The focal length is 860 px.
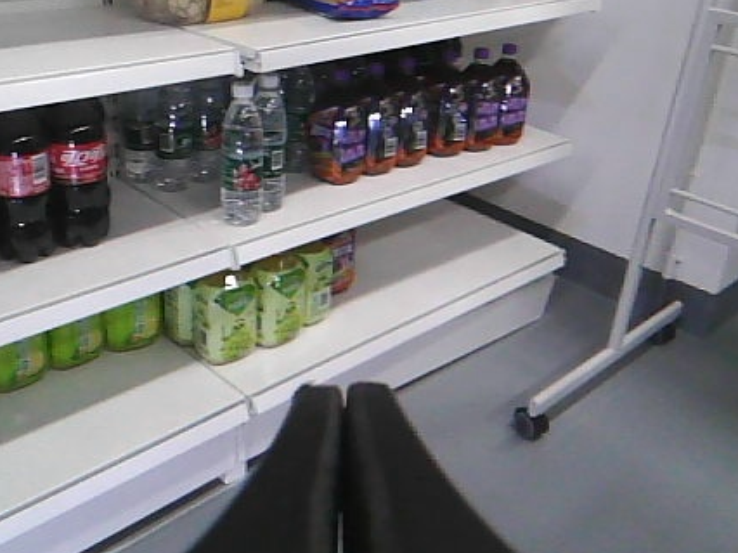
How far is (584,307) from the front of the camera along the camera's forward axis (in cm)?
205.8

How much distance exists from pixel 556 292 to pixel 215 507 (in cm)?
107.0

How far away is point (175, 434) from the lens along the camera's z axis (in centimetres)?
126.1

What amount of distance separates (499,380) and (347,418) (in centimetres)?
168.5

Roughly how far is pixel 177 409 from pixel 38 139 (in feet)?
1.487

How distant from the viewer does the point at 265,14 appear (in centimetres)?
133.6

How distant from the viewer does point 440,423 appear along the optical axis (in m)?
1.609

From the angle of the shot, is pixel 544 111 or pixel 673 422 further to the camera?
pixel 544 111

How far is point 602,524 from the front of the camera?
1425 mm

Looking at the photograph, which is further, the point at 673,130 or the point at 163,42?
the point at 673,130

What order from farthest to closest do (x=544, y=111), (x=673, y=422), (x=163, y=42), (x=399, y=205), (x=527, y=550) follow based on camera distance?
(x=544, y=111) > (x=673, y=422) > (x=399, y=205) > (x=527, y=550) > (x=163, y=42)

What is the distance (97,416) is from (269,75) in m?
0.564

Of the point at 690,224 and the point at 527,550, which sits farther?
the point at 690,224

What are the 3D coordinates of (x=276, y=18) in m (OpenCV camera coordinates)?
(-0.145, -0.403, 1.316)

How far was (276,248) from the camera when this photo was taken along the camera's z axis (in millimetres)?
1325

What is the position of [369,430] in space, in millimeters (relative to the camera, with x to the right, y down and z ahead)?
(0, 18, 101)

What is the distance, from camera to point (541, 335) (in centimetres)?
192.0

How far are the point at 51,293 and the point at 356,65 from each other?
69.4 centimetres

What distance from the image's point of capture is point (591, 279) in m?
2.129

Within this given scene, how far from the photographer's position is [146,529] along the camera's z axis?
4.283ft

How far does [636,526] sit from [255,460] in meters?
0.627

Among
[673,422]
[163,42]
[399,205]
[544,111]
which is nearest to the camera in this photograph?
[163,42]

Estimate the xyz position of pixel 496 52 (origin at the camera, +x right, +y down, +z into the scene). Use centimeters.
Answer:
(26.1, -46.1, 175.9)
